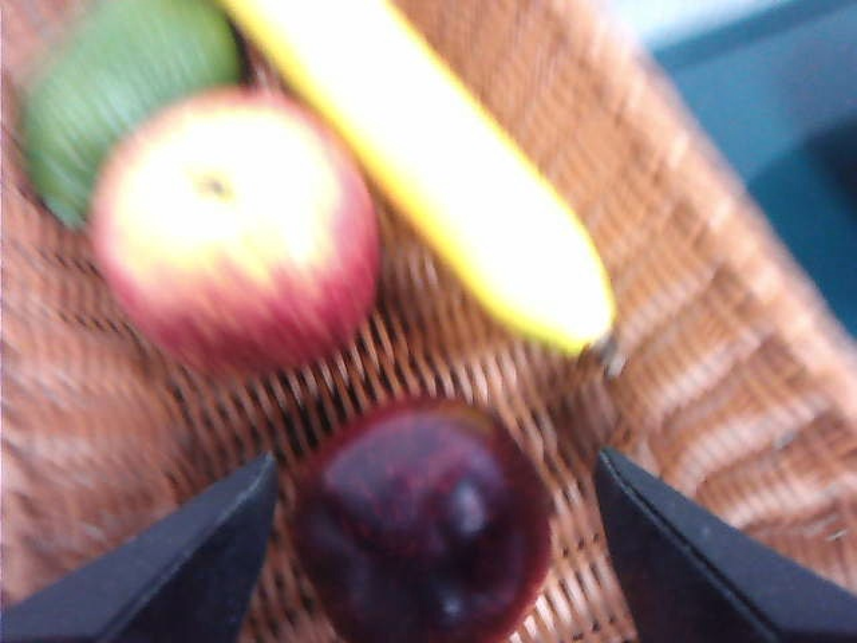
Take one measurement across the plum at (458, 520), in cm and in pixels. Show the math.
Real size ~ 6.0 cm
Opposite edges: (293, 520), (548, 520)
Size in pixels = 548 - 293 = 255 px
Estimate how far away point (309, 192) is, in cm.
14.9
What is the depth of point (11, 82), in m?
0.198
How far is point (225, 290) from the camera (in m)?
0.141
